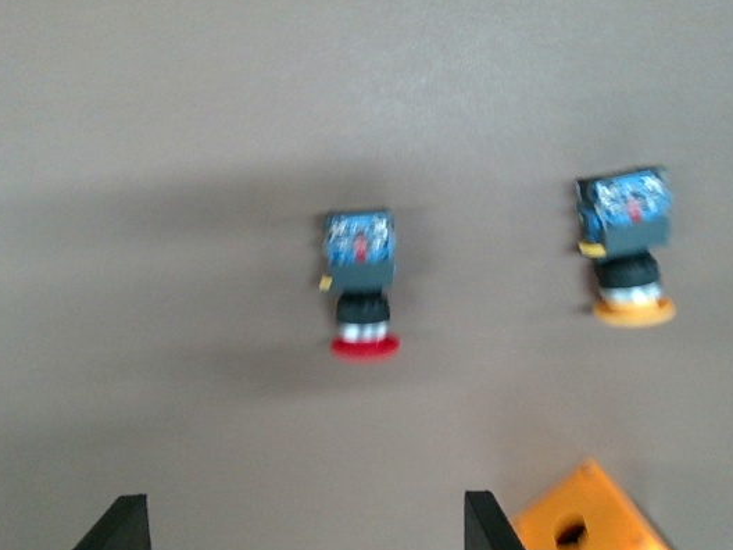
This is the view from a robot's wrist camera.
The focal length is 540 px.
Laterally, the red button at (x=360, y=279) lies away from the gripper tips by 2.1 centimetres to the right.
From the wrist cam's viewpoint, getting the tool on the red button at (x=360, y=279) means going up.
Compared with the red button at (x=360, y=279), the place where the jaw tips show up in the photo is lower.
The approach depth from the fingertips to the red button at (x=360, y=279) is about 12.1 centimetres.
